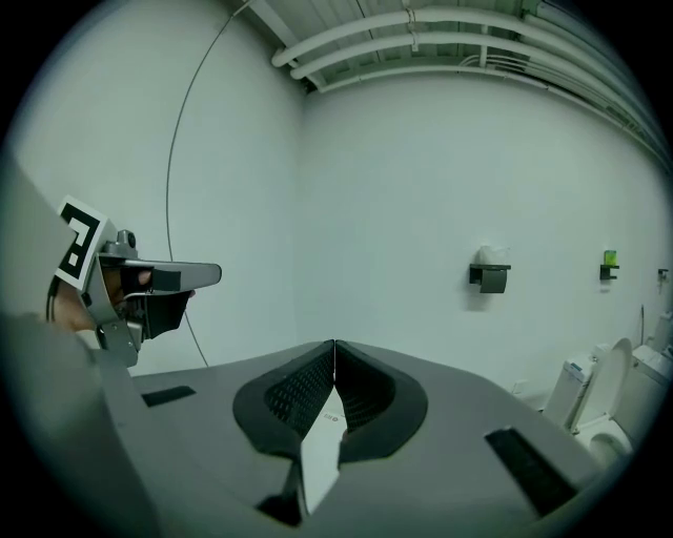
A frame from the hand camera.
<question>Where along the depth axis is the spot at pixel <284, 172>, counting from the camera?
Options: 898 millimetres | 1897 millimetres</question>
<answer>898 millimetres</answer>
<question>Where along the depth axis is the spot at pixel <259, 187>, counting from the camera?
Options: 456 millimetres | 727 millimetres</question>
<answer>727 millimetres</answer>
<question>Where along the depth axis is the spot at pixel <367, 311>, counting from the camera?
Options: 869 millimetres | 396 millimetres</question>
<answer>869 millimetres</answer>
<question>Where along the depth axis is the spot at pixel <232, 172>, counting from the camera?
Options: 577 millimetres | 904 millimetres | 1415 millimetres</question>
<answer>577 millimetres</answer>
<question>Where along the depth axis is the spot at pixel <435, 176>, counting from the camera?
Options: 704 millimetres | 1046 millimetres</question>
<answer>704 millimetres</answer>
